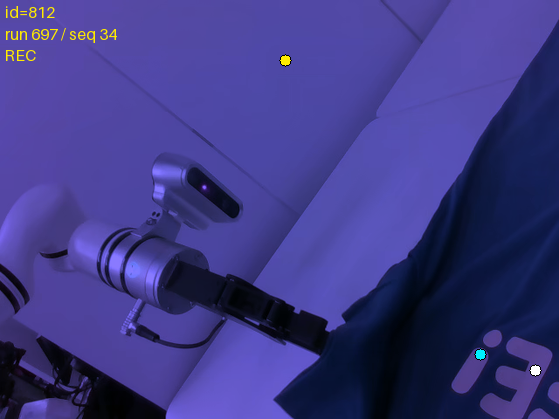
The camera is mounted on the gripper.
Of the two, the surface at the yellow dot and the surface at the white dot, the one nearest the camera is the surface at the white dot.
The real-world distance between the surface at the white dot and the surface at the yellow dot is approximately 725 mm.
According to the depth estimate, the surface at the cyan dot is 368 mm from the camera.
